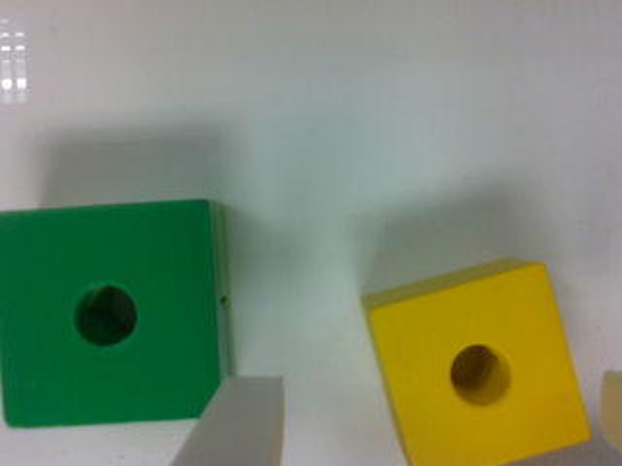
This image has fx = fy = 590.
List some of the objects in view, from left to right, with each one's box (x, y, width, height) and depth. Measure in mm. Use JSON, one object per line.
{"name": "green block", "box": [0, 200, 233, 227], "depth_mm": 185}
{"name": "yellow block", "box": [363, 260, 228, 206], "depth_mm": 185}

